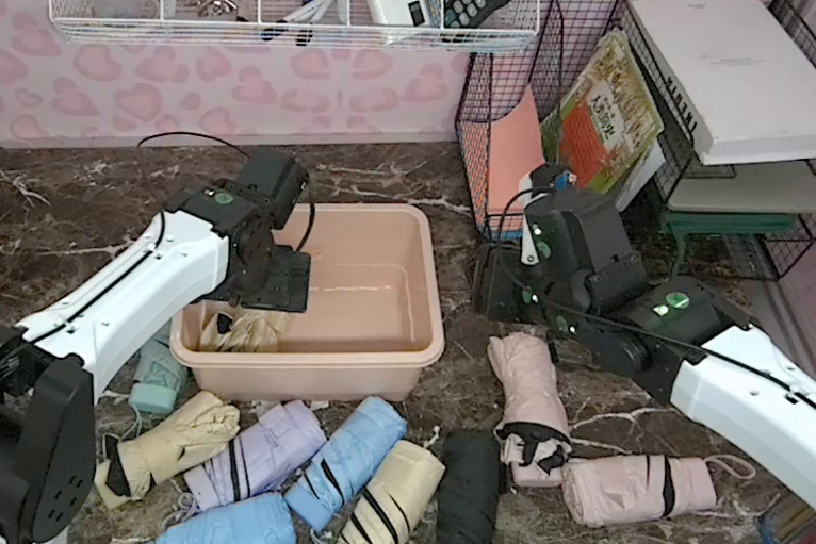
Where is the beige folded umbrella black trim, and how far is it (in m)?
(207, 422), 0.871 m
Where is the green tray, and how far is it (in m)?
(681, 225), 0.997 m
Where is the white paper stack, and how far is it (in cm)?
(747, 89), 95.5 cm
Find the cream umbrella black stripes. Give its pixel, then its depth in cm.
(407, 482), 85.5 cm
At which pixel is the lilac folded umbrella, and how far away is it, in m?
(271, 443), 0.883 m
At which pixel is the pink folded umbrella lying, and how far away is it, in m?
(602, 491), 0.841 m
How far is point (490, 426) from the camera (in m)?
0.927
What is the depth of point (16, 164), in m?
1.221
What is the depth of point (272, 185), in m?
0.730
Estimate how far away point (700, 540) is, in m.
0.852
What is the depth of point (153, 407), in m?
0.940
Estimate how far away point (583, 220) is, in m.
0.588
